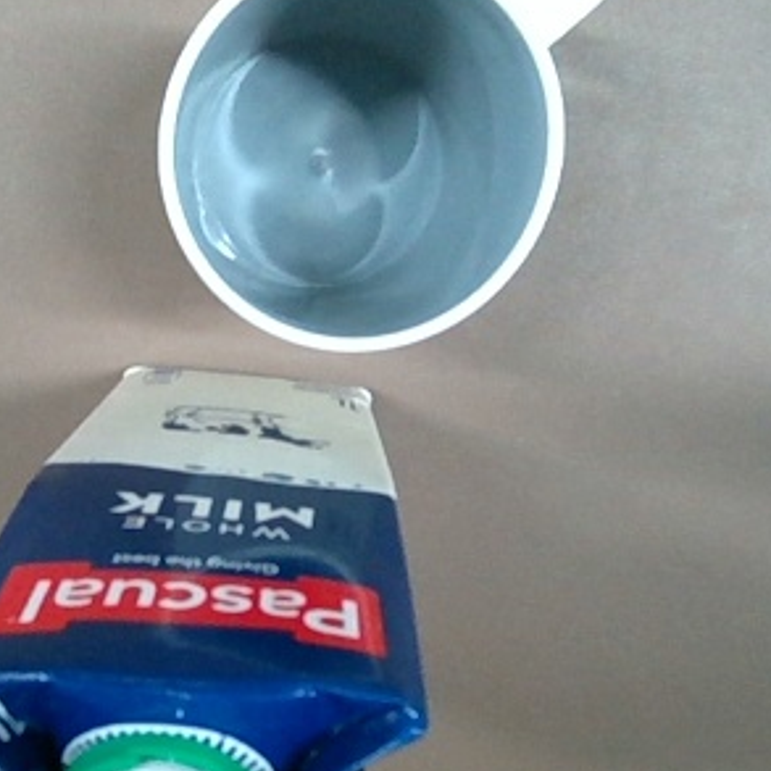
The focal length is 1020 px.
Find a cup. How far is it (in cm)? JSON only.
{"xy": [359, 127], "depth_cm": 29.2}
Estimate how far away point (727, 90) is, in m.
0.29
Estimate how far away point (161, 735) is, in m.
0.13
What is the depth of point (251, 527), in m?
0.17
